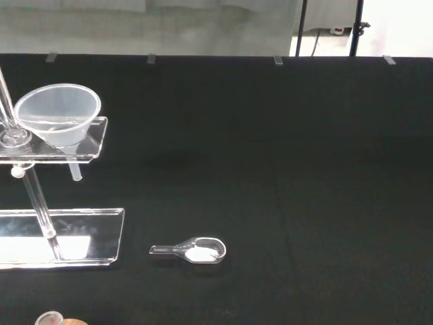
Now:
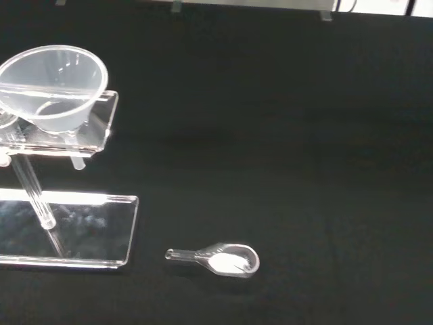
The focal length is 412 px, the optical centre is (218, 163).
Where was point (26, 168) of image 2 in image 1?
[34, 182]
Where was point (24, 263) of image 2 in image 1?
[31, 265]
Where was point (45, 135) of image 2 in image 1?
[51, 150]
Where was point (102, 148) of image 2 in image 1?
[97, 156]
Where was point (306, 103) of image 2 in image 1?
[263, 129]
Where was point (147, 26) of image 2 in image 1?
[127, 75]
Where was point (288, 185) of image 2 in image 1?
[249, 193]
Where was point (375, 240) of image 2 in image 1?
[320, 231]
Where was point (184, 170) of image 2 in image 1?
[162, 186]
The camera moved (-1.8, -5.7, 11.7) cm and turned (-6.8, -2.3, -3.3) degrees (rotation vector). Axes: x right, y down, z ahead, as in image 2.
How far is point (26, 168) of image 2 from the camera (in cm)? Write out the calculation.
Match in image 1: (34, 182)
Lens distortion: small
Corrected for the turn = (34, 182) rotated by (6.8, 2.3, 3.3) degrees = (54, 123)
Parallax in y = 123 - 168 = -45 px
Pixels from centre = 123 - 163 = -40 px
Depth = (focal length · move down - pixels from centre · move ahead) / parallax = (412 · (-5.7) - (-40) · 11.7) / (-45) = (-2348.4 - (-468)) / (-45) = -1880.4 / (-45) = 41.8 cm
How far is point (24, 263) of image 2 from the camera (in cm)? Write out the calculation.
Match in image 1: (31, 265)
Lens distortion: small
Corrected for the turn = (31, 265) rotated by (6.8, 2.3, 3.3) degrees = (50, 203)
Parallax in y = 203 - 263 = -60 px
Pixels from centre = 203 - 163 = 40 px
Depth = (focal length · move down - pixels from centre · move ahead) / parallax = (412 · (-5.7) - 40 · 11.7) / (-60) = (-2348.4 - 468) / (-60) = -2816.4 / (-60) = 46.9 cm
